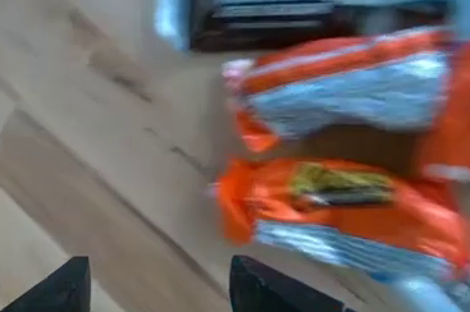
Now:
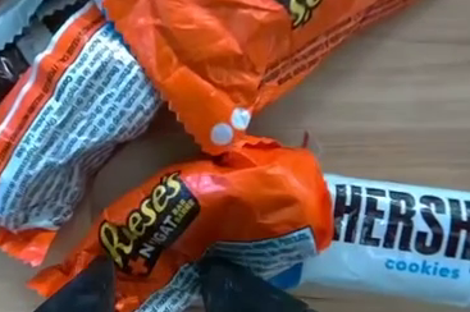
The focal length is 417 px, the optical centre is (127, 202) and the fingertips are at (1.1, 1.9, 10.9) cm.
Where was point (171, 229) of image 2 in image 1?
[357, 201]
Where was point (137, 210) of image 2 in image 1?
[349, 172]
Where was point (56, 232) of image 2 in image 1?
[278, 140]
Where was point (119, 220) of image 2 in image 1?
[332, 168]
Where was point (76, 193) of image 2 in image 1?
[314, 129]
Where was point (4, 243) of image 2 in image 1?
[238, 120]
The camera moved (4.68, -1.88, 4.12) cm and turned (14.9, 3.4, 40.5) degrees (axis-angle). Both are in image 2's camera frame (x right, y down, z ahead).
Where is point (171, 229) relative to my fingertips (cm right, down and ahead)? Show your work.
In image 1: (357, 201)
Lens distortion: small
Without the rotation = (357, 201) rotated by (-14.9, -3.4, -40.5) degrees = (307, 164)
Shift in x = 307 - 171 = 136 px
Pixels from centre = 307 - 127 = 180 px
Depth = (focal length × move right - pixels from centre × move ahead) / shift = (417 × 4.68 - 180 × 4.12) / 136 = (1951.56 - 741.6) / 136 = 1209.96 / 136 = 8.9 cm
Right of the camera = (x - centre x) × depth / focal length = (171 - 127) × 8.9 / 417 = 0.9 cm
Down from the camera = (y - centre y) × depth / focal length = (229 - 202) × 8.9 / 417 = 0.6 cm
From the fingertips = (right, down, depth) - fingertips = (0.9, 0.6, 8.9) - (1.1, 1.9, 10.9) = (-0.2, -1.3, -2.0) cm
Between the fingers? no
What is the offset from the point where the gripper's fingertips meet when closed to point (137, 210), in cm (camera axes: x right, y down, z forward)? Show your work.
In image 1: (349, 172)
Lens distortion: small
Without the rotation = (349, 172) rotated by (-14.9, -3.4, -40.5) degrees = (282, 149)
Shift in x = 282 - 137 = 145 px
Pixels from centre = 282 - 127 = 155 px
Depth = (focal length × move right - pixels from centre × move ahead) / shift = (417 × 4.68 - 155 × 4.12) / 145 = (1951.56 - 638.6) / 145 = 1312.96 / 145 = 9.1 cm
Right of the camera = (x - centre x) × depth / focal length = (137 - 127) × 9.1 / 417 = 0.2 cm
Down from the camera = (y - centre y) × depth / focal length = (210 - 202) × 9.1 / 417 = 0.2 cm
From the fingertips = (right, down, depth) - fingertips = (0.2, 0.2, 9.1) - (1.1, 1.9, 10.9) = (-0.9, -1.7, -1.8) cm
Between the fingers? no
